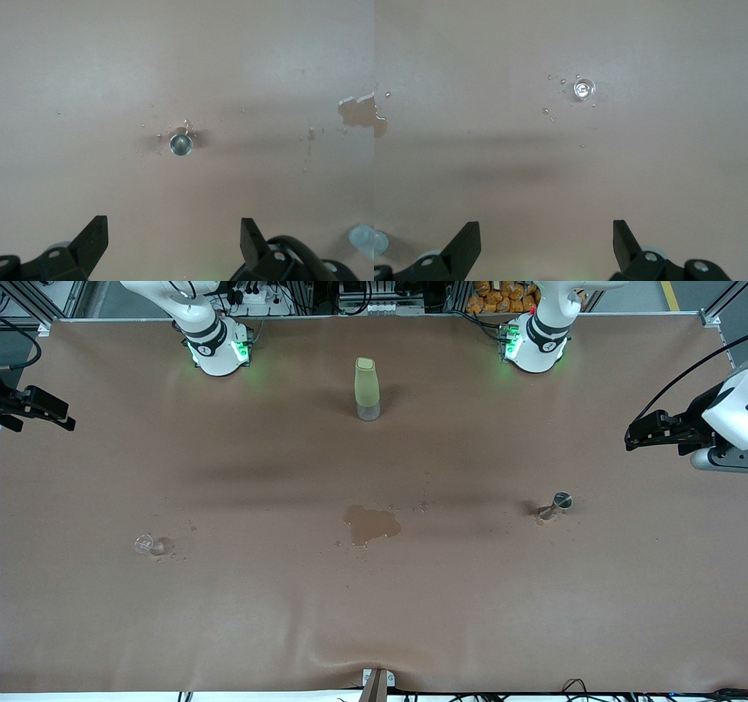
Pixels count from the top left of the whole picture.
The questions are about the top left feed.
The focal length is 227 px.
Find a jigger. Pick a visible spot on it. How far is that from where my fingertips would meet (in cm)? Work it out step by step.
Where the fingertips would meet: at (174, 228), depth ≈ 16.4 cm
Jigger: at (181, 144), depth ≈ 48.2 cm
Ahead = object depth - fingertip depth = 48.2 - 16.4 = 31.8 cm
Right of the fingertips ≈ -0.5 cm
Down from the fingertips ≈ -5.8 cm
Straight-line distance = √(ahead² + right² + down²) = √(31.8² + (-0.5)² + (-5.8)²) = 32.3 cm
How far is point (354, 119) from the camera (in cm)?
60.0
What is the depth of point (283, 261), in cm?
10.0
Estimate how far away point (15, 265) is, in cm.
10.2
